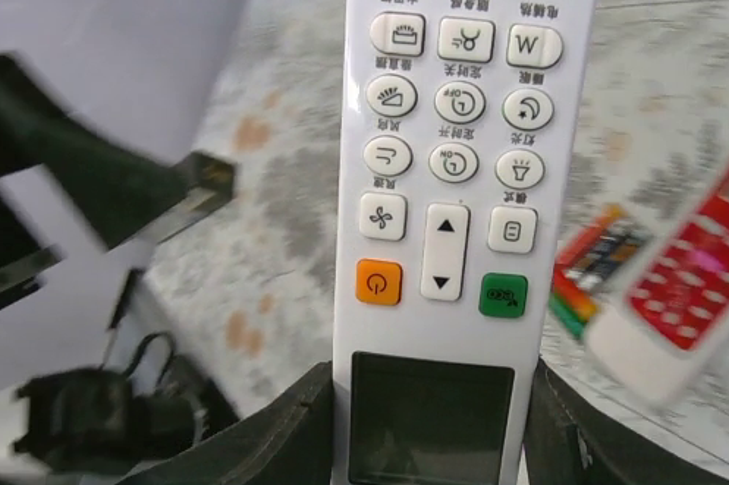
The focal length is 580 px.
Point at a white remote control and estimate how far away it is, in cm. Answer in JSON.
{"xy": [468, 35], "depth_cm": 10.5}
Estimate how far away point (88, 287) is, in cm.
74.2
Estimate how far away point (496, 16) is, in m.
0.104
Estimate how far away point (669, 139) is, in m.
0.293
